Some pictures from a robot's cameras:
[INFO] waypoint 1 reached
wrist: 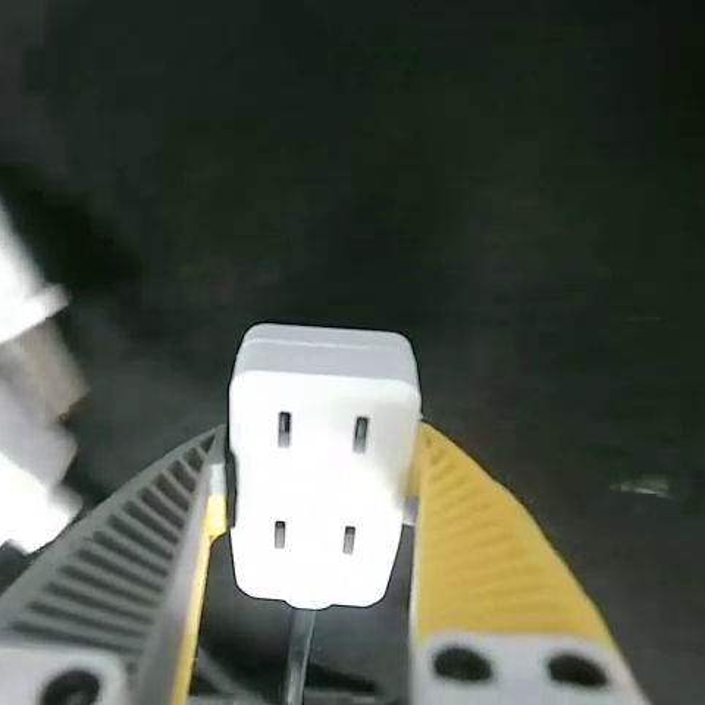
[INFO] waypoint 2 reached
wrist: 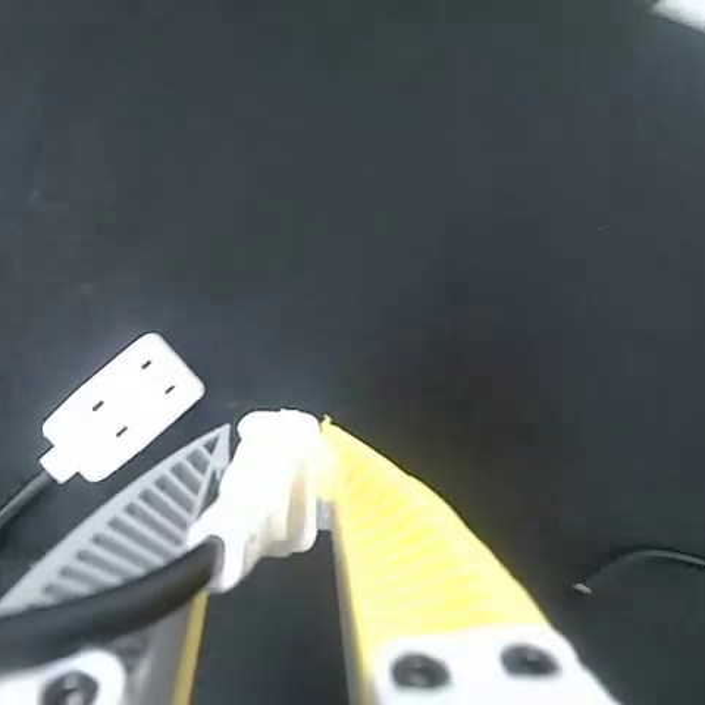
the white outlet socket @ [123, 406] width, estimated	3.2 cm.
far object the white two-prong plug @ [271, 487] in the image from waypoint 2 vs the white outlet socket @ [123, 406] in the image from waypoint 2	The white outlet socket.
